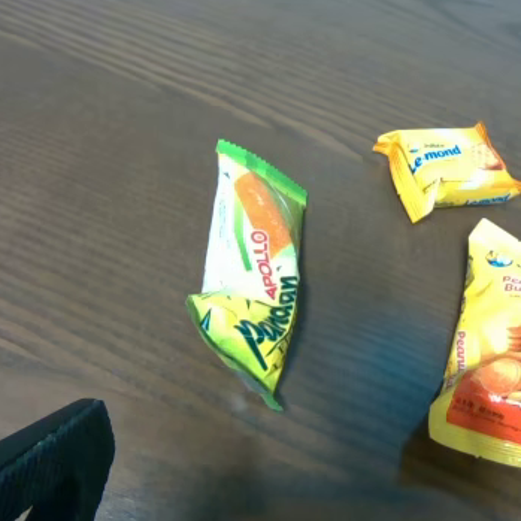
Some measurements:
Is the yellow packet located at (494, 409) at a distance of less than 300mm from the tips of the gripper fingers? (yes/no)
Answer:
yes
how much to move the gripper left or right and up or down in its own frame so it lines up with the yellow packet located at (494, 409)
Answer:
right by 68mm / down by 72mm
